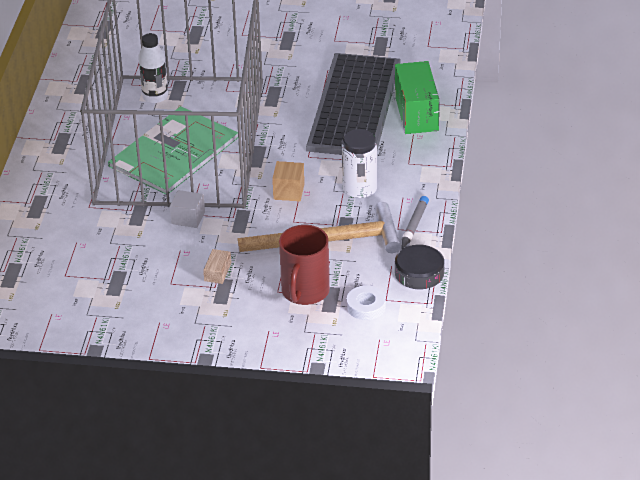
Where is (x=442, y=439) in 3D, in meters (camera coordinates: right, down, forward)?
(0.243, 0.396, 3.999)

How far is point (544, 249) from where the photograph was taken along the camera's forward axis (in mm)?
4425

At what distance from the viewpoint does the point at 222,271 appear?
3441 millimetres

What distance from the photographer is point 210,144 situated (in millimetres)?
3730

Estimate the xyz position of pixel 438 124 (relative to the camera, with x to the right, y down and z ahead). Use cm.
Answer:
(22.1, -21.5, 375.4)

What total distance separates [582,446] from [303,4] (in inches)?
41.35

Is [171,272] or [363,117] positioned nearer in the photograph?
[171,272]

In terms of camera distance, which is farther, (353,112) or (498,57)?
(498,57)

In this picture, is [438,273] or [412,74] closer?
[438,273]

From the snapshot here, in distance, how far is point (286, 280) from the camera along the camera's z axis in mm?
3394

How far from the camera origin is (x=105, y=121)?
3739 millimetres

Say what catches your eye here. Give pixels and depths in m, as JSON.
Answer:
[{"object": "jar", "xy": [359, 163], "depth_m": 3.562}, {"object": "block", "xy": [217, 266], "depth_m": 3.448}]

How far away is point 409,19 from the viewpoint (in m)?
4.044

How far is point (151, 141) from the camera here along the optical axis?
374.1 cm

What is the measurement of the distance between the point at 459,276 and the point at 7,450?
1.404 meters

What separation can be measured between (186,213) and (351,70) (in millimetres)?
529

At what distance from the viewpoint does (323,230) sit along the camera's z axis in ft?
11.541

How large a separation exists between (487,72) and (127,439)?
197.1 cm
